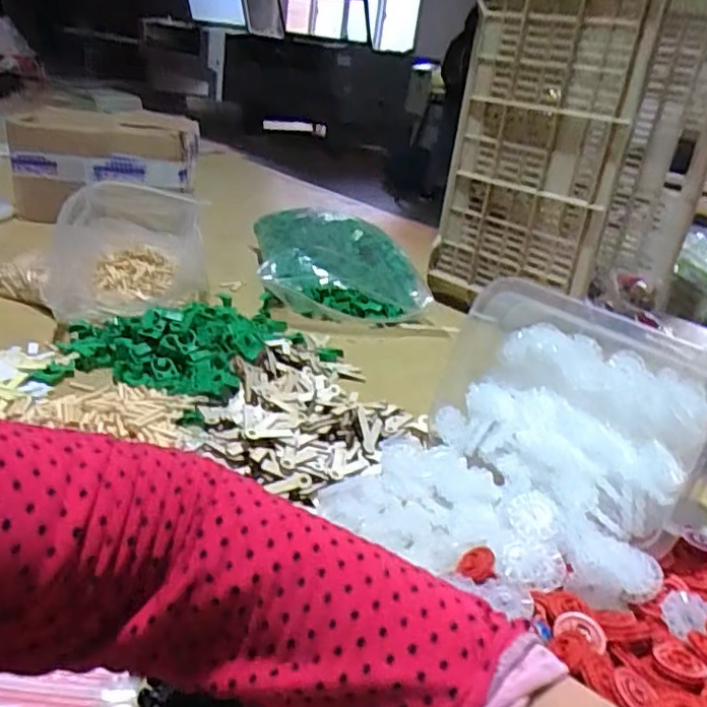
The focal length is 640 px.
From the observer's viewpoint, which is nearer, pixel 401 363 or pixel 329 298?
pixel 401 363

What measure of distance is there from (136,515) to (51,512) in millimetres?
31

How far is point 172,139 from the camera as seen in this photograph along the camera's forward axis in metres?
1.120

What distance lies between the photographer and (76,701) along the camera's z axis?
0.363 m

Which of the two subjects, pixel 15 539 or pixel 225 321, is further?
pixel 225 321

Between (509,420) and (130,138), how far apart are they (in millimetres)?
860

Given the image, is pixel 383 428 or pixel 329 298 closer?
pixel 383 428

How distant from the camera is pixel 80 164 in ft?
3.535

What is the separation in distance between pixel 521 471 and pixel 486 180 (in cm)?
52.1

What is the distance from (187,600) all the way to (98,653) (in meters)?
0.045

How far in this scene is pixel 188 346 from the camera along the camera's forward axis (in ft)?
2.282

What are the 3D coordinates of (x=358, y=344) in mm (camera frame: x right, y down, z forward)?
(6, -12, 853)

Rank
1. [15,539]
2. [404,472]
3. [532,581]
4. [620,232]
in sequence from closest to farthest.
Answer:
[15,539], [532,581], [404,472], [620,232]

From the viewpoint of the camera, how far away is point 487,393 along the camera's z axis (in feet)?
2.009

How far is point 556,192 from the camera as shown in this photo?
0.890 metres

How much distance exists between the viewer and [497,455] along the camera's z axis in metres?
0.573

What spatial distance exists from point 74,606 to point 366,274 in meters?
0.742

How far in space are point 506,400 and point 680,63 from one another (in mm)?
716

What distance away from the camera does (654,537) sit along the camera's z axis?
50.1cm

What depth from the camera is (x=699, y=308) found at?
1.185m

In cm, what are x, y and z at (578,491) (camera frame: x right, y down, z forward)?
(18.4, 11.2, 52.2)

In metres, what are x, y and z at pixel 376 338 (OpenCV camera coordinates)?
(0.031, -0.020, 0.871)

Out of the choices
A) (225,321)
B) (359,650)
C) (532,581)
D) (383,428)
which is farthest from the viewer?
(225,321)
